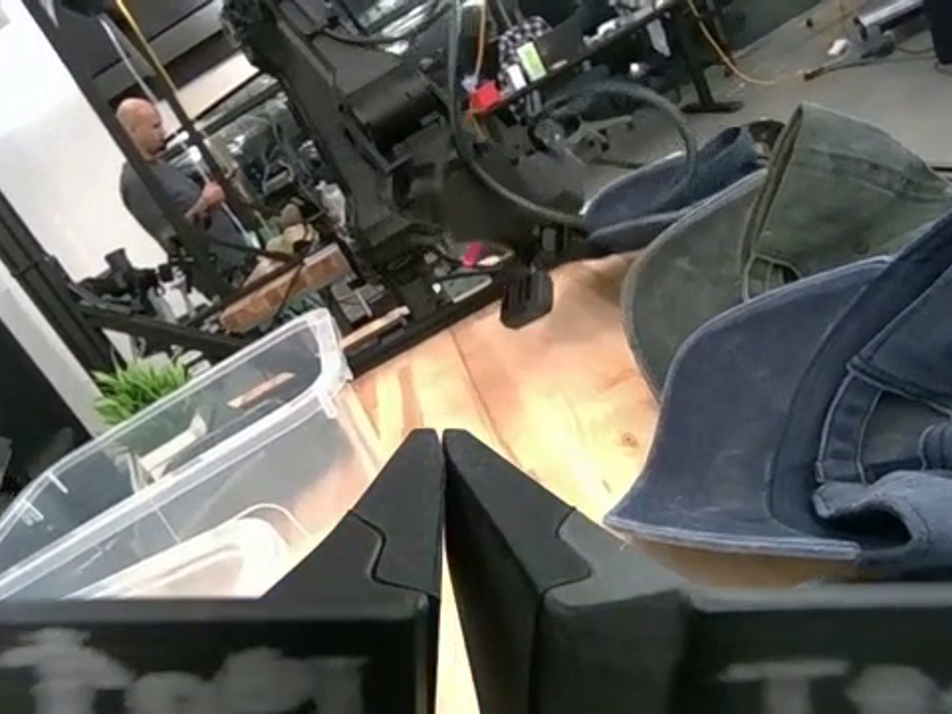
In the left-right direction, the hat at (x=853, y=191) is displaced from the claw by 28.5 centimeters right.
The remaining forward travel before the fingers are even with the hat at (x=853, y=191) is 32.1 centimeters.
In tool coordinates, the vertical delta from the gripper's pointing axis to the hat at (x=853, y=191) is 1.1 centimeters up.
